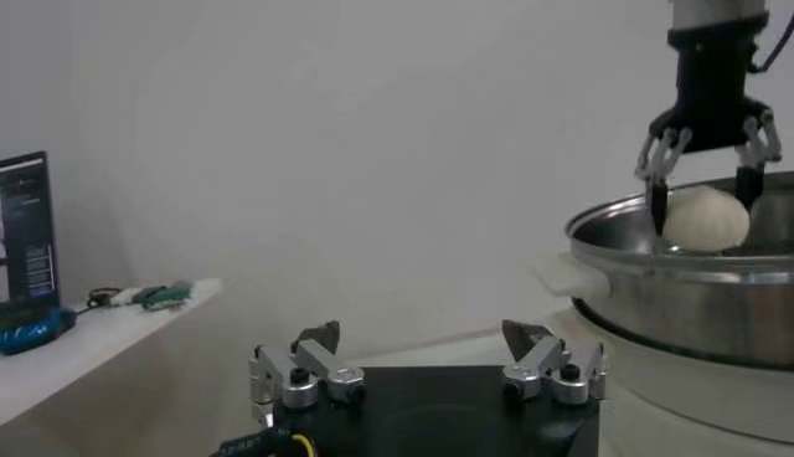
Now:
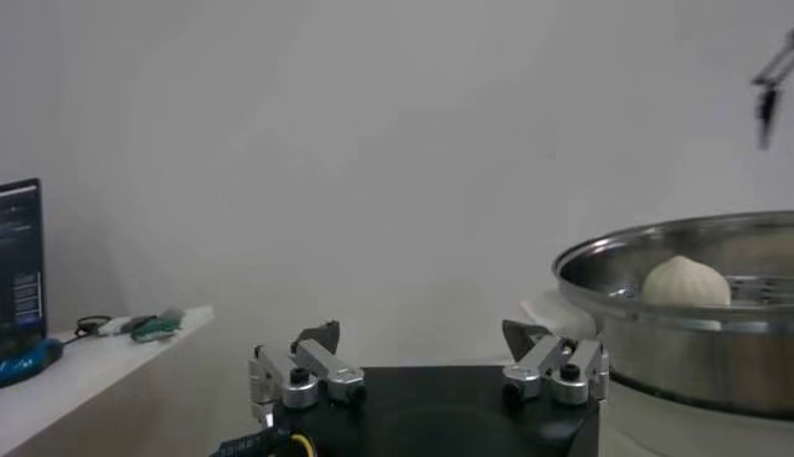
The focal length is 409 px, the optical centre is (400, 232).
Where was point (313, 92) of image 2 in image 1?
[317, 58]
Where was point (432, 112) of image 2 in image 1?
[439, 77]
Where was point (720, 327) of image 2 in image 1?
[739, 279]
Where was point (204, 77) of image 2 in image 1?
[205, 45]
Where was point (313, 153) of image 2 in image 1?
[318, 122]
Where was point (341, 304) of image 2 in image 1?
[350, 275]
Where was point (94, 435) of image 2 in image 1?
[111, 404]
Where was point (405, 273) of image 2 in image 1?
[413, 243]
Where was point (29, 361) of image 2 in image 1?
[43, 328]
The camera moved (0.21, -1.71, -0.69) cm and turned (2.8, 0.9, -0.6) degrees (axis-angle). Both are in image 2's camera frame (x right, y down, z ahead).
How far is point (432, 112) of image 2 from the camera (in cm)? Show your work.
Same point in image 1: (439, 77)
Lens distortion: small
With the camera's turn undone = (439, 77) rotated by (-2.8, -0.9, 0.6) degrees = (433, 100)
Shift in y = 100 − 112 = -12 px
Pixels from centre = 100 − 232 = -132 px
Depth = (focal length × move down − pixels from centre × move ahead) / shift = (409 × (-1.71) − (-132) × (-0.69)) / (-12) = (-699.39 − 91.08) / (-12) = -790.47 / (-12) = 65.9 cm
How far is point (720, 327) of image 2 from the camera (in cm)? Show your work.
Same point in image 1: (739, 279)
Lens distortion: small
With the camera's turn undone = (739, 279) rotated by (-2.8, -0.9, 0.6) degrees = (730, 302)
Shift in y = 302 − 327 = -25 px
Pixels from centre = 302 − 232 = 70 px
Depth = (focal length × move down − pixels from centre × move ahead) / shift = (409 × (-1.71) − 70 × (-0.69)) / (-25) = (-699.39 − (-48.3)) / (-25) = -651.09 / (-25) = 26.0 cm
